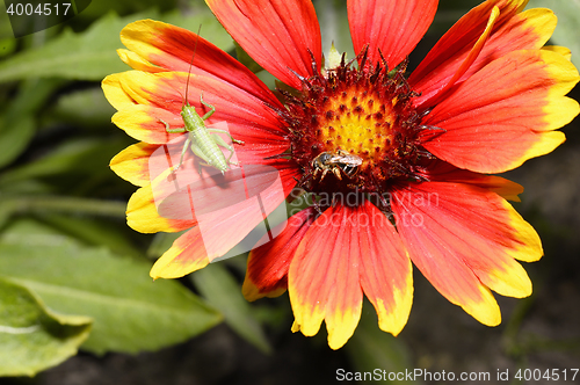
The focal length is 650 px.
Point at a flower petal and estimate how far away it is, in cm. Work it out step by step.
Pixel: (172, 101)
Edges: (109, 92), (285, 131)
Apparent size = √((285 - 109)² + (131 - 92)²) = 180 px
Real size ≈ 2.8 cm
Depth = focal length · real size / apparent size = 650 · 2.8 / 180 = 10.1 cm
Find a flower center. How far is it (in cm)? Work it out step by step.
Pixel: (355, 130)
Edges: (289, 126), (432, 128)
Apparent size = √((432 - 289)² + (128 - 126)²) = 143 px
Real size ≈ 2.4 cm
Depth = focal length · real size / apparent size = 650 · 2.4 / 143 = 10.9 cm
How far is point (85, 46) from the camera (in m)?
0.139
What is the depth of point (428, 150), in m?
0.106
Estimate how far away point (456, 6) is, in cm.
13.2
